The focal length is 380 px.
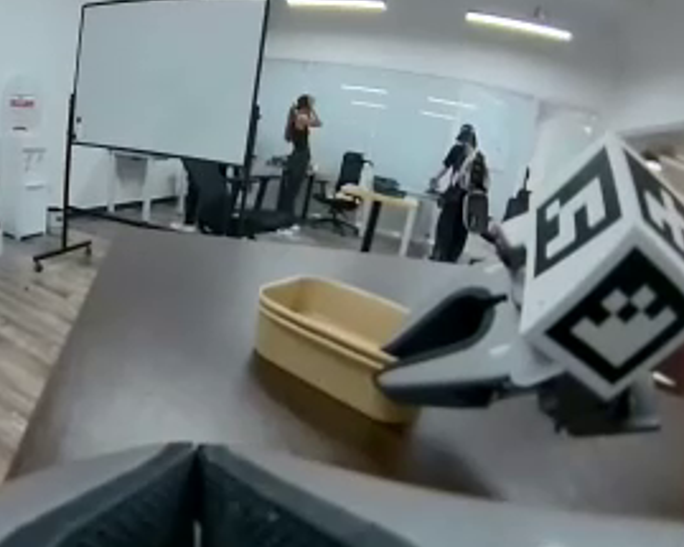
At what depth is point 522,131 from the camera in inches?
222.51

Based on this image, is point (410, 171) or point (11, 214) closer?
point (11, 214)

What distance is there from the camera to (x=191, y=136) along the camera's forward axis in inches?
75.45

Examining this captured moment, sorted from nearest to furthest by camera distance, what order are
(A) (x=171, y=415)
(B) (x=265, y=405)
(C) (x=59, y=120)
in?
(A) (x=171, y=415) → (B) (x=265, y=405) → (C) (x=59, y=120)

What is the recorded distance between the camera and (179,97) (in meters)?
1.86

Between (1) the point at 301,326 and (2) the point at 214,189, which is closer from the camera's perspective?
(1) the point at 301,326

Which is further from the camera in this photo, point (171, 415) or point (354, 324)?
point (354, 324)

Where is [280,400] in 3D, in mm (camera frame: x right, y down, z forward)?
(-43, 98, 290)

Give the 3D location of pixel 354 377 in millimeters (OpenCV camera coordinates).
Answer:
(11, 78, 296)

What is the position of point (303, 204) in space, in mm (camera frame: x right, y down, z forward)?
(-509, -970, 5469)

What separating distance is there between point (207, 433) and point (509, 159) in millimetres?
6328

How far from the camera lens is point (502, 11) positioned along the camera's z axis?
17.052 ft

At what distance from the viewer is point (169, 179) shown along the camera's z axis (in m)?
4.62

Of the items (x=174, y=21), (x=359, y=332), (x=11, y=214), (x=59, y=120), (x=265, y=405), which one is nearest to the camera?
(x=265, y=405)

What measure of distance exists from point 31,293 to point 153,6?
1842 mm

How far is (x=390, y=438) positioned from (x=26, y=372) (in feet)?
5.04

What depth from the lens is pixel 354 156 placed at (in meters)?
5.35

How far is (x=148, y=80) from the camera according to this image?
72.04 inches

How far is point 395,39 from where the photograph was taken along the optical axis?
5303mm

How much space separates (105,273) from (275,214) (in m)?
2.67

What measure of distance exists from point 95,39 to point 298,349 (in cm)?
249.1

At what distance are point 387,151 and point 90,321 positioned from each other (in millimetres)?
5776

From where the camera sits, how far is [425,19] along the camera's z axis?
523.5cm
